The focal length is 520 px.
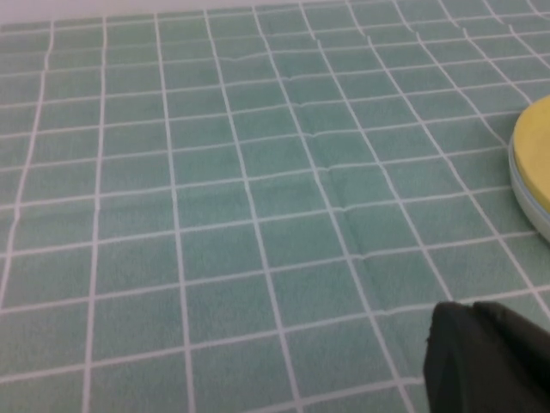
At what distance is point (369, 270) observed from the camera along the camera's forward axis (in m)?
0.313

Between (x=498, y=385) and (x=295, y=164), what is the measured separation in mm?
306

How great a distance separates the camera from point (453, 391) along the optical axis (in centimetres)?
9.7

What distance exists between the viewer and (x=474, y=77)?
459mm

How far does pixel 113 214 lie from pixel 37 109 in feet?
0.499

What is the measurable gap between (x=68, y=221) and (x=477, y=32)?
413 mm

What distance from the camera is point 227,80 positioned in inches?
18.08

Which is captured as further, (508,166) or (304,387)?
(508,166)

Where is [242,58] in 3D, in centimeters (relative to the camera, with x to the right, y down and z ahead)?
(-3.2, -14.1, 48.4)

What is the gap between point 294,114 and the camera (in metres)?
0.422

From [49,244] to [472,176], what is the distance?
28.6 cm

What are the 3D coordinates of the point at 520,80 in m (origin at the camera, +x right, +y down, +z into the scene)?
(0.210, -0.113, 0.456)

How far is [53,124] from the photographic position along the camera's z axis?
1.376 ft

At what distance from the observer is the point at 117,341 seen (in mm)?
279

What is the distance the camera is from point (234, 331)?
0.282 meters

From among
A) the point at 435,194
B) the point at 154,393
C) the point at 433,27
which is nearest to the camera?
the point at 154,393

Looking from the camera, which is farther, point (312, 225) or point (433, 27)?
point (433, 27)

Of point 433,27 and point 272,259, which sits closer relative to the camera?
point 272,259

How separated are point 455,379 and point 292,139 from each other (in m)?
0.316

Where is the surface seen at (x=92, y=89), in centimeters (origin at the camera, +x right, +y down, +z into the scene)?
(-15.9, -10.4, 45.2)

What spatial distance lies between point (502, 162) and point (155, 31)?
0.347 metres

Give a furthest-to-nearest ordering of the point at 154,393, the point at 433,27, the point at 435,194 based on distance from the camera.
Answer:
1. the point at 433,27
2. the point at 435,194
3. the point at 154,393

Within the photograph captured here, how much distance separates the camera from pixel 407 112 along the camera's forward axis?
16.73 inches
